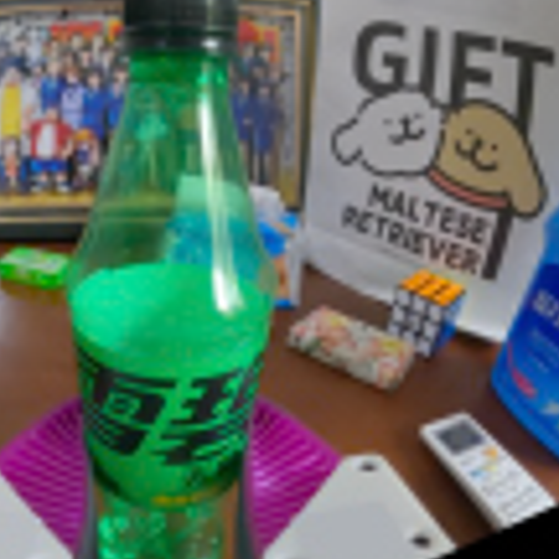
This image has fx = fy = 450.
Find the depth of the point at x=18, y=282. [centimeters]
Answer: 43.0cm.
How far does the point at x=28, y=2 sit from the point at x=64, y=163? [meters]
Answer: 0.226m.
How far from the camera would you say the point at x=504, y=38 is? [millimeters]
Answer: 330mm.
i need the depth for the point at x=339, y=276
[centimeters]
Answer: 52.5cm.
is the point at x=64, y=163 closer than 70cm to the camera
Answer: Yes.
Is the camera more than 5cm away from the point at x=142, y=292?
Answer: Yes.
